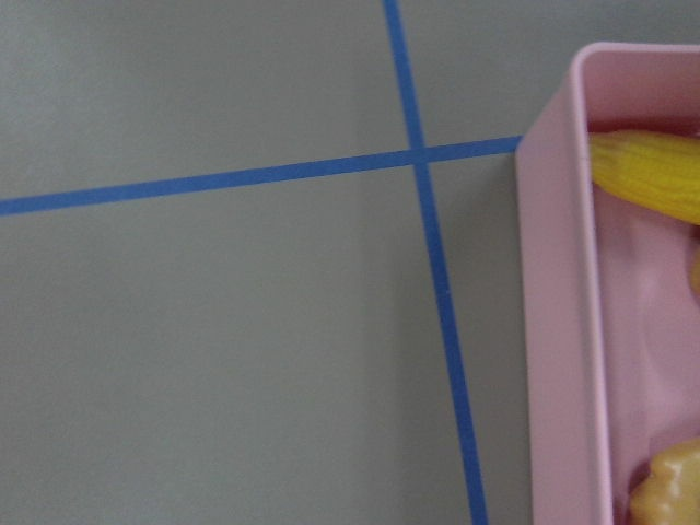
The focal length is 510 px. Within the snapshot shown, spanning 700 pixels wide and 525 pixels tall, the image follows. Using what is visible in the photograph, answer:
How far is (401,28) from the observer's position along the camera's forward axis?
0.335 metres

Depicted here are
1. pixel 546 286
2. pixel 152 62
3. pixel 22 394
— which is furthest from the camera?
pixel 152 62

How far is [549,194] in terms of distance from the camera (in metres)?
0.265

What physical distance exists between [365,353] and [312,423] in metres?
0.053

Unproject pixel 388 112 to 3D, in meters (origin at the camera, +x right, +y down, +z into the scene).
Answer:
(0.025, -0.099, 0.328)

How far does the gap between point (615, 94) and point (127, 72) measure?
29.1 centimetres

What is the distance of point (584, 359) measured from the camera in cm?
22.5

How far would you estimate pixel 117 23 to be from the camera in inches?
12.95

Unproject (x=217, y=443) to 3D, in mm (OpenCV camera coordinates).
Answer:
(-80, 107, 305)

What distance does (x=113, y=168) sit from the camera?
0.319 m

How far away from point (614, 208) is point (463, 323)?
0.402 ft

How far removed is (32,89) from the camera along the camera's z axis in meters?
0.322

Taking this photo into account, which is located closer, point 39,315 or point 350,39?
point 39,315

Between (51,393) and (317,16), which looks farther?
(317,16)

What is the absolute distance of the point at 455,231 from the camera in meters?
0.322

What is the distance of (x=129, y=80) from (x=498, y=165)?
0.242 metres

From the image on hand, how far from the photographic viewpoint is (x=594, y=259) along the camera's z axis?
0.219 m

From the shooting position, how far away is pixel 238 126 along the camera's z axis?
0.324 meters

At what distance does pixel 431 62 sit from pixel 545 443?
24.3cm

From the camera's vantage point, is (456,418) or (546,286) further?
(456,418)

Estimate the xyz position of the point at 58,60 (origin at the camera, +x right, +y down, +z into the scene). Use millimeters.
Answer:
(-187, -131, 325)

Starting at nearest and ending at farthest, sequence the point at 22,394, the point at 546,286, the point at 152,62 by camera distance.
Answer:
the point at 546,286 < the point at 22,394 < the point at 152,62

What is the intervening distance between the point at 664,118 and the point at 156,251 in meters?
0.316
